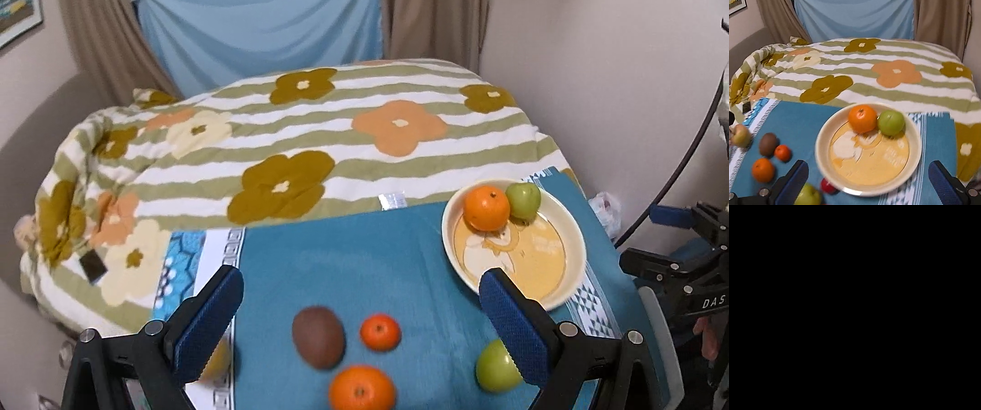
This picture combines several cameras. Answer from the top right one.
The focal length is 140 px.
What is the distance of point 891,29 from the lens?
131.7 cm

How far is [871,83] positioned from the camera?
72.9cm

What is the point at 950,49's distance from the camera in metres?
1.098

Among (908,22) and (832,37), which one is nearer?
(908,22)

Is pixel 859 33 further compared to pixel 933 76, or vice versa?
pixel 859 33

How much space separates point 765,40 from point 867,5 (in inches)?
48.38

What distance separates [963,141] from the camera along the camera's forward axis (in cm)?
39.3

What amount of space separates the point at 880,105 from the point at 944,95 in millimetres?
456

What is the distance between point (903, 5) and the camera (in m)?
1.090

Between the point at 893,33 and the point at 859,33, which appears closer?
the point at 893,33

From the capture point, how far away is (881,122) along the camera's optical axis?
26.7 centimetres

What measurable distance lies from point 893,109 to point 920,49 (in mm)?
837

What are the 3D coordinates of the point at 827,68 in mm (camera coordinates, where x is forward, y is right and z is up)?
(926, -185, 230)

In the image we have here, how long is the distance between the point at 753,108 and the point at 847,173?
0.463 m

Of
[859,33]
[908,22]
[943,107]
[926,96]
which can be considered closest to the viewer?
[943,107]

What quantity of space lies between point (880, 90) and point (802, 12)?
4.768 feet

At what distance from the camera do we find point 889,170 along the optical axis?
228 mm

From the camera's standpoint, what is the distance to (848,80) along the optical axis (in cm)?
76.9

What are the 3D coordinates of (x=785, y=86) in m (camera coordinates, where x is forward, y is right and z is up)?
(0.892, -0.482, 0.123)

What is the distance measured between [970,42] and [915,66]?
68.2 centimetres

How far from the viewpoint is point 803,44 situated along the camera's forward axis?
152.2 cm

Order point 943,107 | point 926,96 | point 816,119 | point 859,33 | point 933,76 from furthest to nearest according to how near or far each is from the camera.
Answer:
point 859,33
point 933,76
point 926,96
point 943,107
point 816,119

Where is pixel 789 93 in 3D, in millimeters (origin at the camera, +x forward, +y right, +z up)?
(821, -409, 65)
